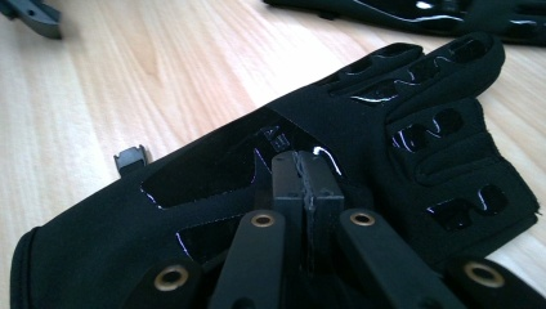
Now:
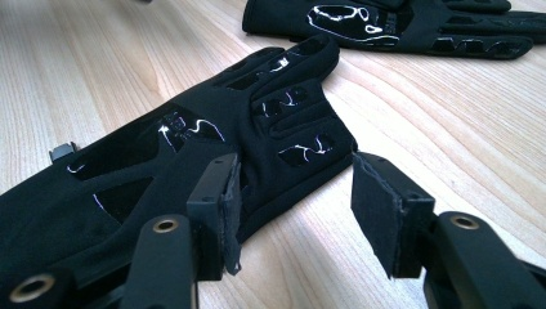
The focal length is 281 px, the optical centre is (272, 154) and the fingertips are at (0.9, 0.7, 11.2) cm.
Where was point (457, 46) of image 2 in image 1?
[537, 32]
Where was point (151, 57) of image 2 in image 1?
[150, 30]
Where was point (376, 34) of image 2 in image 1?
[430, 12]
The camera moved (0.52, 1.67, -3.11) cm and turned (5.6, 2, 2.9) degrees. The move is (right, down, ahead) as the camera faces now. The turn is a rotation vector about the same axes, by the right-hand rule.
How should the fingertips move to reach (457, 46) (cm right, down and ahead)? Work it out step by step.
Same point in image 1: (537, 32)
Lens distortion: small
Without the rotation = (537, 32) rotated by (-5.6, -2, -2.9) degrees = (504, 55)
Shift in x = 504 − 457 = 47 px
Pixels from centre = 504 − 272 = 232 px
Depth = (focal length × move right − pixels from centre × move ahead) / shift = (281 × 0.52 − 232 × (-3.11)) / 47 = (146.12 − (-721.52)) / 47 = 867.64 / 47 = 18.5 cm
Right of the camera ≈ 12.3 cm
Down from the camera ≈ -7.2 cm
Offset = (right, down, depth) − fingertips = (12.3, -7.2, 18.5) − (0.9, 0.7, 11.2) = (11.4, -7.9, 7.3) cm
Would closing now pinch that exact spot? no
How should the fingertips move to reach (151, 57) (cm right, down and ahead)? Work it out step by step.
Same point in image 1: (150, 30)
Lens distortion: small
Without the rotation = (150, 30) rotated by (-5.6, -2, -2.9) degrees = (137, 66)
Shift in x = 137 − 151 = -14 px
Pixels from centre = 137 − 272 = -135 px
Depth = (focal length × move right − pixels from centre × move ahead) / shift = (281 × 0.52 − (-135) × (-3.11)) / (-14) = (146.12 − 419.85) / (-14) = -273.73 / (-14) = 19.6 cm
Right of the camera = (x − centre x) × depth / focal length = (151 − 272) × 19.6 / 281 = -8.4 cm
Down from the camera = (y − centre y) × depth / focal length = (57 − 154) × 19.6 / 281 = -6.8 cm
Offset = (right, down, depth) − fingertips = (-8.4, -6.8, 19.6) − (0.9, 0.7, 11.2) = (-9.3, -7.5, 8.4) cm
Would closing now pinch that exact spot? no
